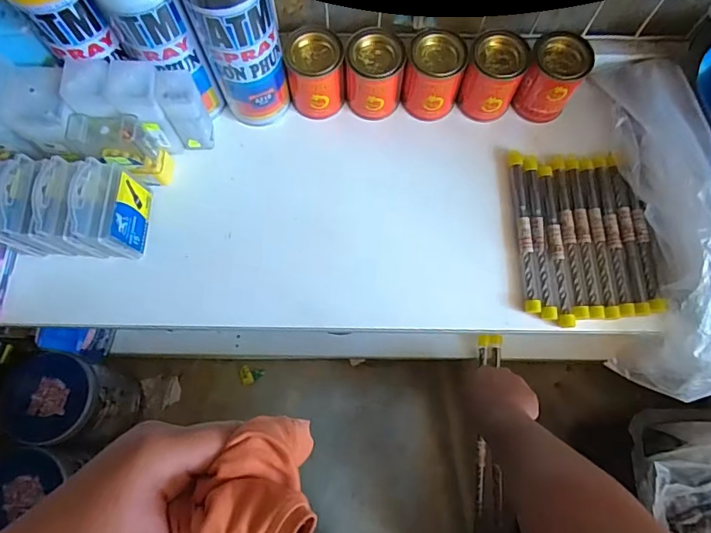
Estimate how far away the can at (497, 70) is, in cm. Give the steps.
Edge pixels: (506, 31), (481, 122)
Actual span ≈ 9.4 cm
Apparent span = √((506 - 481)² + (122 - 31)²) = 94 px
Focal length ≈ 470 px
Distance from the camera = focal length · actual span / apparent span = 470 · 9.4 / 94 = 47.0 cm
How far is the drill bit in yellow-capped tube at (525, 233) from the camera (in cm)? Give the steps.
Edge pixels: (515, 151), (534, 314)
Actual span ≈ 15.6 cm
Apparent span = √((534 - 515)² + (314 - 151)²) = 164 px
Distance from the camera = focal length · actual span / apparent span = 470 · 15.6 / 164 = 44.7 cm
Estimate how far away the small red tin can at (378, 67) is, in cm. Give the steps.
Edge pixels: (374, 27), (374, 120)
Actual span ≈ 9.1 cm
Apparent span = 120 - 27 = 93 px
Distance from the camera = focal length · actual span / apparent span = 470 · 9.1 / 93 = 46.0 cm
